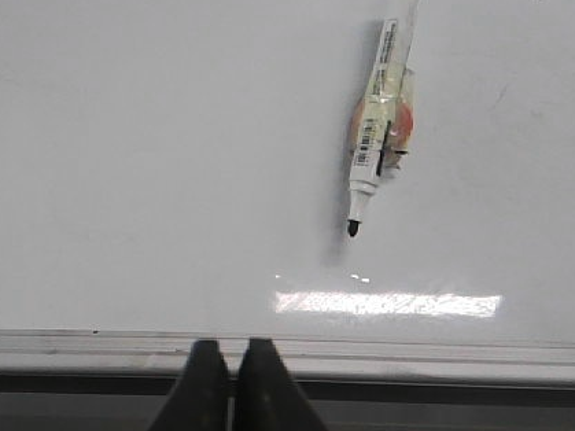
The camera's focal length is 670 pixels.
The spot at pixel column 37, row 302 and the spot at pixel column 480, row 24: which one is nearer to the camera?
The spot at pixel column 37, row 302.
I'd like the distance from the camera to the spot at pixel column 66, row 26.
351 mm.
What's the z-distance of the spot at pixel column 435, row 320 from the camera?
339 mm.
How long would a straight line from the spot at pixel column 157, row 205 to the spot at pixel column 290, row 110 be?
85 mm.
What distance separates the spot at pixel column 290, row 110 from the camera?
351 mm.
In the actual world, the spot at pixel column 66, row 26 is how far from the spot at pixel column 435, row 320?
243 mm.
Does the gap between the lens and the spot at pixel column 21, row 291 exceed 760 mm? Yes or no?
No.
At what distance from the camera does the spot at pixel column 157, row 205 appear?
335 mm.
